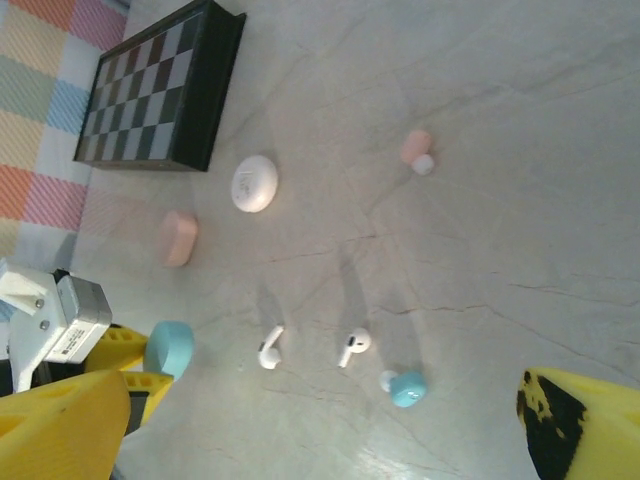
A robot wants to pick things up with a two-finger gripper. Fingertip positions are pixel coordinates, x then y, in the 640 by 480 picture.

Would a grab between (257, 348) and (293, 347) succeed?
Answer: Yes

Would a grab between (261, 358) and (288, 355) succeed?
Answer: Yes

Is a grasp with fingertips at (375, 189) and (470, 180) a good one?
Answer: No

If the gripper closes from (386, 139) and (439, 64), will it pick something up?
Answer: No

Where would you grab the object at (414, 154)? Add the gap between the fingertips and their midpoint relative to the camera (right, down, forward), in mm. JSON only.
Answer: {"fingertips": [[391, 166], [451, 146]], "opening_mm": 40, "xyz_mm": [65, -52, 242]}

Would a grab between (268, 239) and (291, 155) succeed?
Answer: No

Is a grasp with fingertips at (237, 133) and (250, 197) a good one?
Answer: No

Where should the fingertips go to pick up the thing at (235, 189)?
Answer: [[247, 224], [274, 147]]

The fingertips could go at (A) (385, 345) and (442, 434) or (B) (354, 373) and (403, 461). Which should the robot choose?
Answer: A

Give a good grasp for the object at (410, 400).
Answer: [[403, 352], [420, 426]]

